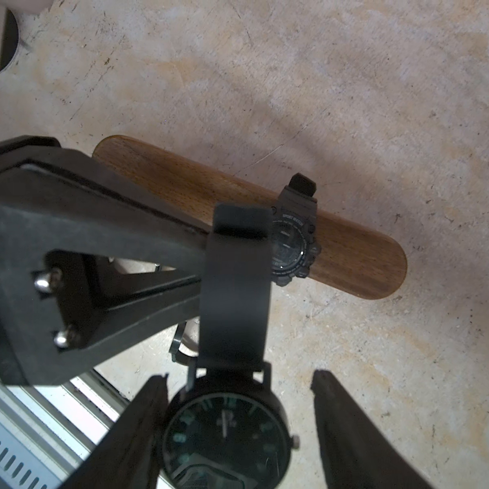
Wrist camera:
Considering the stand @ column 351, row 258 and the round-faced black watch @ column 226, row 441, which is closer to the gripper's fingertip position?
round-faced black watch
Does the black sport watch @ column 292, row 246 have to move farther from or closer to the camera to get to the round-faced black watch @ column 226, row 441?
closer
Which direction in the image, down or up, should the round-faced black watch @ column 226, row 441 be moved toward the black sport watch @ column 292, row 246?
up
Will a move to the left bring the gripper farther from the black sport watch @ column 292, row 246?
Yes
